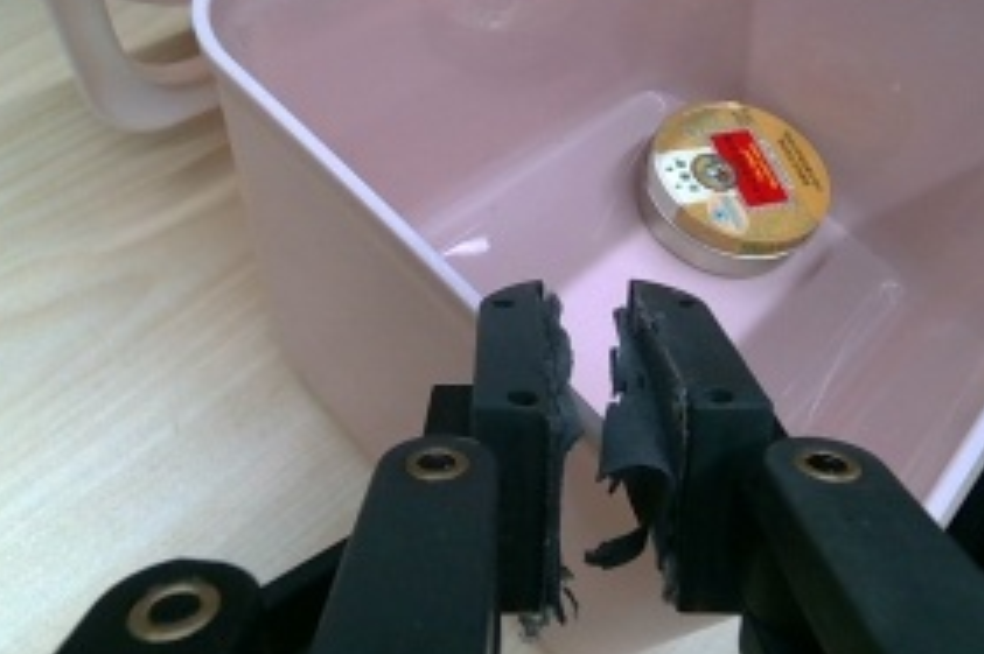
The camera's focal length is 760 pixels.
[request] Considering only width, is the round gold tin seen at <737, 194> too wide to pass between fingers opened to 100 millimetres? Answer yes or no.
[reply] no
[request] In which direction, left or right, would the round gold tin seen at <737, 194> need to slide to be horizontally centred in this wrist-camera image?
[reply] left
